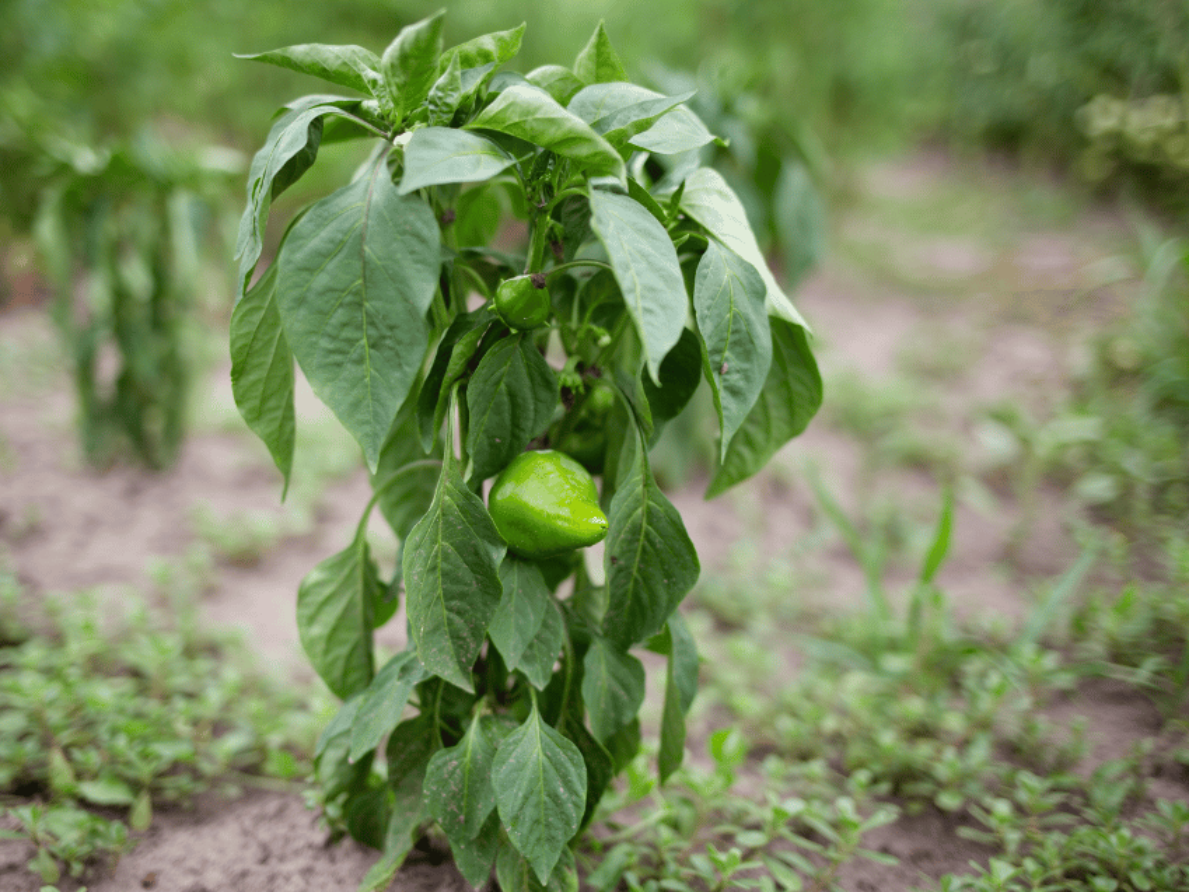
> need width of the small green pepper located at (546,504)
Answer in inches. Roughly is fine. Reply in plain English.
It's about 2 inches across.
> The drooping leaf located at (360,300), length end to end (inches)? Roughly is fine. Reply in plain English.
It comes to about 5 inches.
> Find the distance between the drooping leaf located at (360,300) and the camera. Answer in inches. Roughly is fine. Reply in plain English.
That's 14 inches.
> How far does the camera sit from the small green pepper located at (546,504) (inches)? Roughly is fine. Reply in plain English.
Close to 15 inches.
